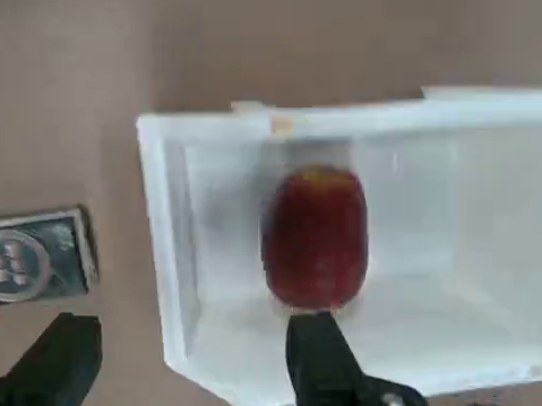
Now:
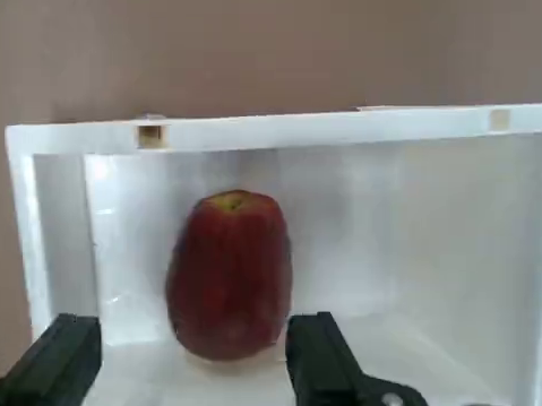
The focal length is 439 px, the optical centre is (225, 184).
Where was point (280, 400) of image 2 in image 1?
[361, 342]
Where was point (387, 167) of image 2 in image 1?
[446, 143]
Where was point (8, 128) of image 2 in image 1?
[141, 119]
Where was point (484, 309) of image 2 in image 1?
[539, 265]
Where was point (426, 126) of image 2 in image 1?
[499, 112]
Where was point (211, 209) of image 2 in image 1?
[305, 182]
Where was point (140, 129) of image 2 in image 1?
[272, 121]
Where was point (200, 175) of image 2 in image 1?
[282, 154]
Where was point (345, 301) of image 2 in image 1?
[407, 262]
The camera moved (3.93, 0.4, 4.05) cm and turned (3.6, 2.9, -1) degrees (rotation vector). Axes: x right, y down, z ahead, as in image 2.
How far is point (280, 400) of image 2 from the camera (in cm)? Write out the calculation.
Match in image 1: (361, 342)
Lens distortion: small
Without the rotation = (361, 342) rotated by (-3.6, -2.9, 1) degrees = (337, 374)
Parallax in x = 337 - 280 = 57 px
Pixels from centre = 337 - 225 = 112 px
Depth = (focal length * move right - pixels from centre * move ahead) / parallax = (439 * 3.93 - 112 * 4.05) / 57 = (1725.27 - 453.6) / 57 = 1271.67 / 57 = 22.3 cm
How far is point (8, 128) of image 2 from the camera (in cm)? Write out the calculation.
Match in image 1: (141, 119)
Lens distortion: small
Without the rotation = (141, 119) rotated by (-3.6, -2.9, 1) degrees = (119, 145)
Parallax in x = 119 - 8 = 111 px
Pixels from centre = 119 - 225 = -106 px
Depth = (focal length * move right - pixels from centre * move ahead) / parallax = (439 * 3.93 - (-106) * 4.05) / 111 = (1725.27 - (-429.3)) / 111 = 2154.57 / 111 = 19.4 cm
